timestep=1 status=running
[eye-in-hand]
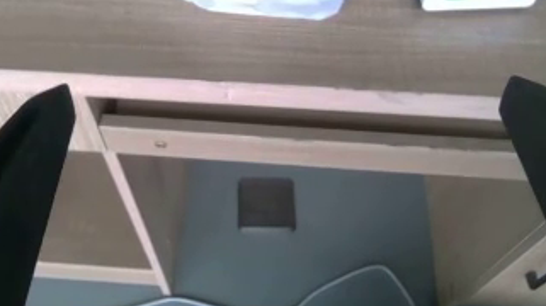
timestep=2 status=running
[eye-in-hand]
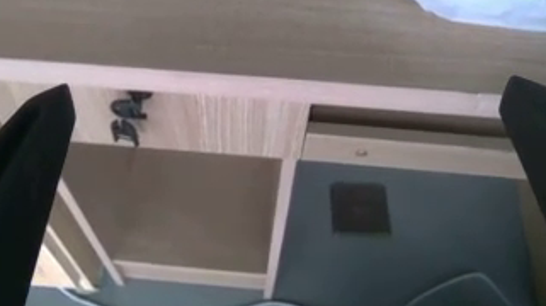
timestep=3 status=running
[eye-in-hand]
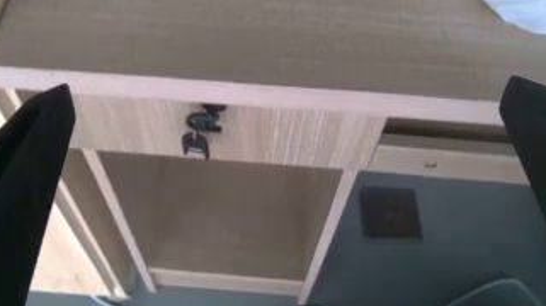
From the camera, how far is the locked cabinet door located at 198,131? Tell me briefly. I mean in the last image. The depth is 45.6 cm.
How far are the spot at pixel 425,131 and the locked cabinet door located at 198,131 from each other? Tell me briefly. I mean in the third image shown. About 20.6 cm apart.
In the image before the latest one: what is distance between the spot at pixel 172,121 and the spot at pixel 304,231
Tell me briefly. 65.7 cm
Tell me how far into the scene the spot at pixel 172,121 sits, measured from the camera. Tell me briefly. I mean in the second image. It's about 49.1 cm away.
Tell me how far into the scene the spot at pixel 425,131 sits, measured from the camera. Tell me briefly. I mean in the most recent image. Depth: 51.3 cm.
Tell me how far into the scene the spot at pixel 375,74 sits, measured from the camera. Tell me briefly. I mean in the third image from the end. I'd say 42.4 cm.
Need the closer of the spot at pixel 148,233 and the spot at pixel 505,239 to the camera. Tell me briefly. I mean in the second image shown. It's the spot at pixel 148,233.
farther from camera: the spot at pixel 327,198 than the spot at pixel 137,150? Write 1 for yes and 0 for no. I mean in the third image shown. 1
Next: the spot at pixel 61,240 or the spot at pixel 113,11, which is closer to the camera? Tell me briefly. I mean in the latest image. Going with the spot at pixel 113,11.
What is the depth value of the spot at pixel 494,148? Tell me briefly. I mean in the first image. 51.7 cm.
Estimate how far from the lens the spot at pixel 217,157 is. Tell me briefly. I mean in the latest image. About 51.8 cm from the camera.
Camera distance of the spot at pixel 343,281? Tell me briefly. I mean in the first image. Maybe 106.0 cm.
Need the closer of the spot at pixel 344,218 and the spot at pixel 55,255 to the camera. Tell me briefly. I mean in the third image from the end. Should be the spot at pixel 55,255.
